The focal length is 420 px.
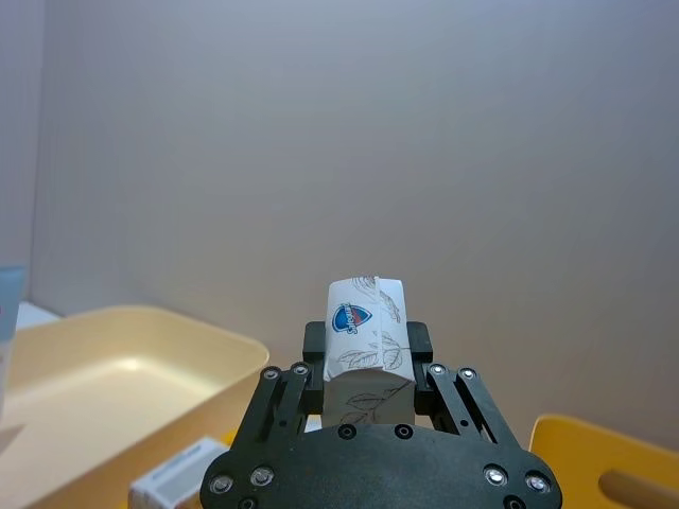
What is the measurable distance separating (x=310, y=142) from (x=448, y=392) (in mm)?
378

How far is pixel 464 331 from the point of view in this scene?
1.344 ft

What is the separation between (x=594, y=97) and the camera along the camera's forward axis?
34.9cm

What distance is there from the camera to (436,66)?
40.4 cm

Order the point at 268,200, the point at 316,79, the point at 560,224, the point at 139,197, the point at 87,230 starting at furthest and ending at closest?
1. the point at 87,230
2. the point at 139,197
3. the point at 268,200
4. the point at 316,79
5. the point at 560,224

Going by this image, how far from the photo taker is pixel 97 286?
66.0 centimetres

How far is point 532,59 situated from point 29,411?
2.010 ft

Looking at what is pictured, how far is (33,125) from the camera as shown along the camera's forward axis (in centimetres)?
68.3

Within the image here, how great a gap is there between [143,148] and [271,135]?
0.22m

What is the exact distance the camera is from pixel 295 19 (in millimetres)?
467

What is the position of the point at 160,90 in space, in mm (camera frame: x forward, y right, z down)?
(565, -247, -224)

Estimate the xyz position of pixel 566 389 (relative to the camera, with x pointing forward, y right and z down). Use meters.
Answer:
(0.373, 0.203, 0.122)

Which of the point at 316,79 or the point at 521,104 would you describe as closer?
the point at 521,104

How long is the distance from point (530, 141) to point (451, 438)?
0.33m

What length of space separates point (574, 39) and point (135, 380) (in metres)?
0.60

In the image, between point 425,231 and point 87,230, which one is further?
point 87,230

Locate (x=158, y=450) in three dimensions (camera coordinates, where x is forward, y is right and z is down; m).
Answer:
(0.326, -0.144, 0.154)

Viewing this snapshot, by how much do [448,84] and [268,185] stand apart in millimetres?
228

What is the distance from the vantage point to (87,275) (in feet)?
2.19

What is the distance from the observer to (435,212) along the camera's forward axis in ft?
1.36

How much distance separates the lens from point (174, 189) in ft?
1.86

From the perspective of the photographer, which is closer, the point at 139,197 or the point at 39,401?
the point at 39,401

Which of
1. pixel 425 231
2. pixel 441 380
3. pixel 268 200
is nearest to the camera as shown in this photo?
pixel 441 380
